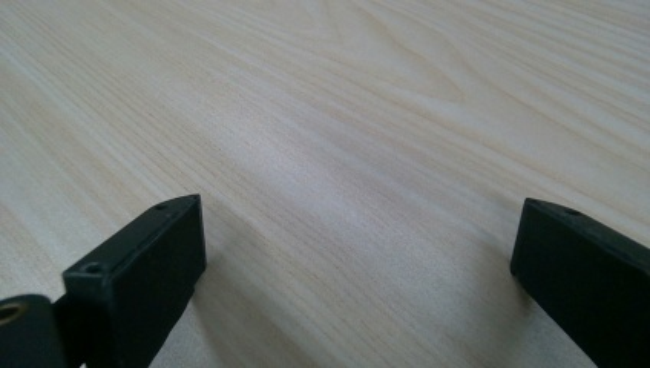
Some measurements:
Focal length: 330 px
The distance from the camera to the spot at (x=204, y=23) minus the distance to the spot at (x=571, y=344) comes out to 0.058 m.
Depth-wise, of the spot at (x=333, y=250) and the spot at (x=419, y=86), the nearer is the spot at (x=333, y=250).
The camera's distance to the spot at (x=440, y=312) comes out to 0.095 m.
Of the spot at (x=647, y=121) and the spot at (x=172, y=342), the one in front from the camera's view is the spot at (x=172, y=342).
